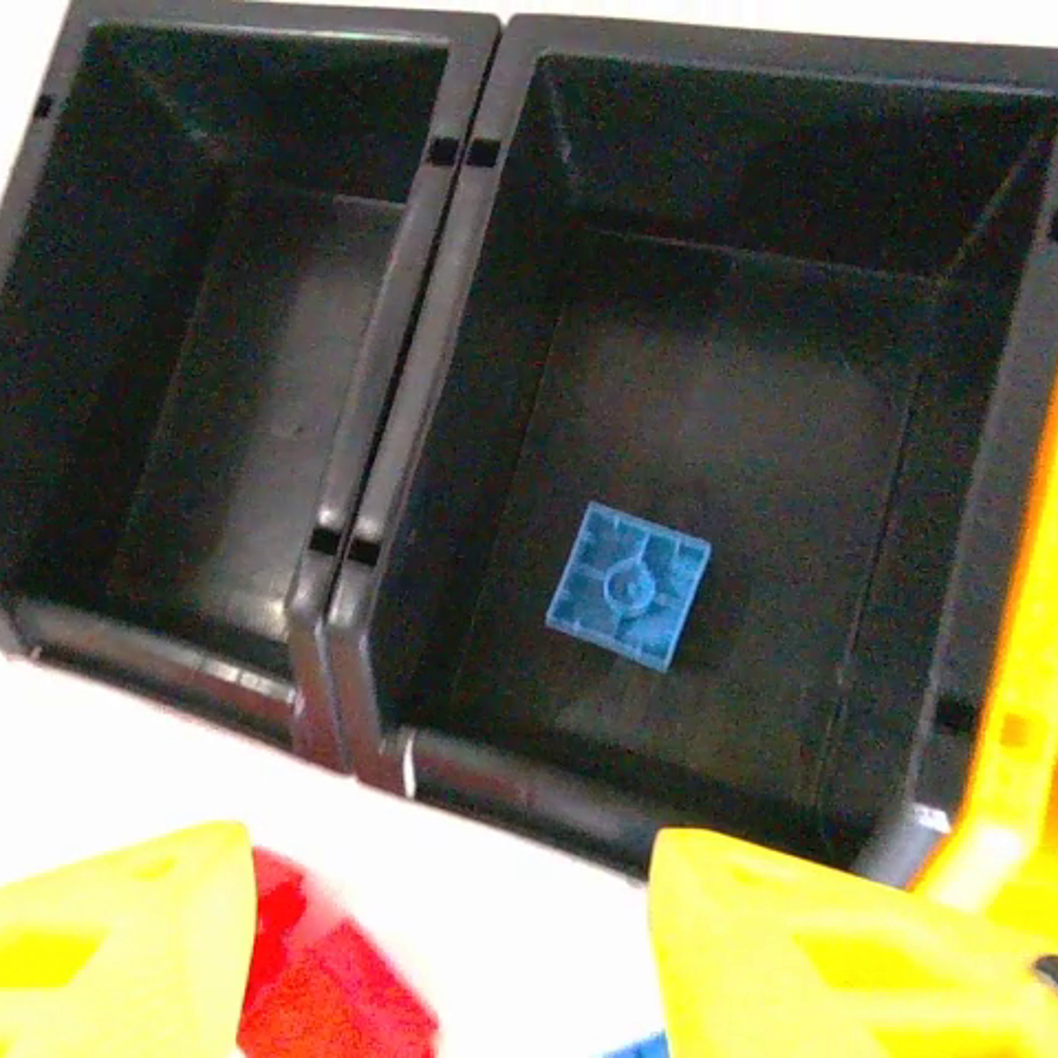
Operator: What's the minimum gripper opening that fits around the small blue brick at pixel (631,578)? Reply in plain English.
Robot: Something like 3.2 centimetres.
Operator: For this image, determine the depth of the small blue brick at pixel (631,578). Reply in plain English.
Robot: The depth is 21.8 centimetres.
